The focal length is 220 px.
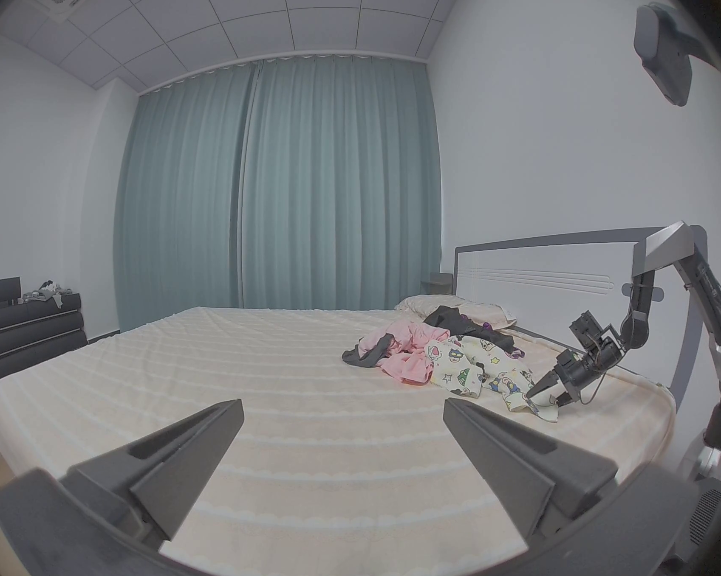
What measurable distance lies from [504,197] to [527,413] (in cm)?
112.8

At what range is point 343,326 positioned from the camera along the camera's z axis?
1081mm

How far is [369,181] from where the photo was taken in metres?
1.752

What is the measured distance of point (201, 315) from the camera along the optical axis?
1.174 meters

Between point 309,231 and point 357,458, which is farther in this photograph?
point 309,231

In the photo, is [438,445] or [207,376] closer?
[438,445]

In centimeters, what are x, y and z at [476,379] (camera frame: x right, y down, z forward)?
(29.8, 22.8, 50.0)

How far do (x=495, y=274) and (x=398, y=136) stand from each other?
57.77 inches

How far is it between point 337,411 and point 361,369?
210 millimetres

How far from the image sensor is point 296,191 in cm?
168.8

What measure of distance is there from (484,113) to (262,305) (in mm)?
2163

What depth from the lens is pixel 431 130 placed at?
69.72 inches

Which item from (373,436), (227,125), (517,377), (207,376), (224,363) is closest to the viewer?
(373,436)

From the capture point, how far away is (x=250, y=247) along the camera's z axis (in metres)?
1.681

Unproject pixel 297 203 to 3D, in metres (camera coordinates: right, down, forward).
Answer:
(-0.507, -0.701, 1.698)

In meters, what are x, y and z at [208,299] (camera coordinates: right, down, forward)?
(-1.314, 0.097, 1.653)

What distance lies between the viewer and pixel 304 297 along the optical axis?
1770mm

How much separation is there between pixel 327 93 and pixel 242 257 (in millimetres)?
1705

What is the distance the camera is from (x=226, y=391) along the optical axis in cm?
44.1

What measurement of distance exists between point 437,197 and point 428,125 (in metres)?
0.717

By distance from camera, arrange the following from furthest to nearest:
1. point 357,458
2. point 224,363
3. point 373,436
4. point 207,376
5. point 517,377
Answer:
point 224,363, point 207,376, point 517,377, point 373,436, point 357,458

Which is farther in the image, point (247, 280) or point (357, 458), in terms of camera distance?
point (247, 280)

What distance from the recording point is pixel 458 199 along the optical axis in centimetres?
156.3
